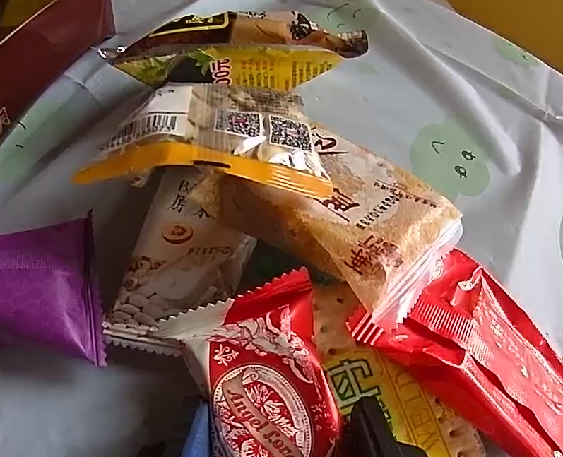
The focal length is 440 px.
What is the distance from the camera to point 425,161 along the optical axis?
8.19 inches

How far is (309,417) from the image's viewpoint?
10.4cm

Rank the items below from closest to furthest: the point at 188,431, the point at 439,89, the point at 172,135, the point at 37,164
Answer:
the point at 188,431 → the point at 172,135 → the point at 37,164 → the point at 439,89

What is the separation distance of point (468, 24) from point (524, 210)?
7.74 inches

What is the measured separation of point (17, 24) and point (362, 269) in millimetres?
320

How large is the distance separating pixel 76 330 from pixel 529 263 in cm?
19.2

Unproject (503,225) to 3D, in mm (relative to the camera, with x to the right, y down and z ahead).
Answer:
(107, -4, 192)

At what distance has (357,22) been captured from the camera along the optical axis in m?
0.270

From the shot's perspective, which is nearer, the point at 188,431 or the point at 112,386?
the point at 188,431

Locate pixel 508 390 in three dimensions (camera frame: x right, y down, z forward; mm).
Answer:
(73, 49, 117)

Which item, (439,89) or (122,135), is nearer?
(122,135)

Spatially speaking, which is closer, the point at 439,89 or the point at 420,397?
the point at 420,397

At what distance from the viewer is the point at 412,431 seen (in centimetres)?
11.8

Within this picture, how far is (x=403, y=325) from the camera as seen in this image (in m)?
0.125

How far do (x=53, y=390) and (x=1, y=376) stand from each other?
0.076ft

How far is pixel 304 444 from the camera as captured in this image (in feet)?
0.332

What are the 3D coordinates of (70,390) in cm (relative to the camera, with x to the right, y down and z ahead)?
(-7.3, 5.4, 12.9)

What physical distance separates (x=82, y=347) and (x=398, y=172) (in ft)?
0.418

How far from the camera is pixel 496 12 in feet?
2.249

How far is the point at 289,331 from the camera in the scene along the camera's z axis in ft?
0.378

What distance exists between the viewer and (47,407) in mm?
124

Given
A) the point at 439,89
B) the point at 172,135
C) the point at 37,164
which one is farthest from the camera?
the point at 439,89

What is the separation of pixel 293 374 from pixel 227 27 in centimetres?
15.3
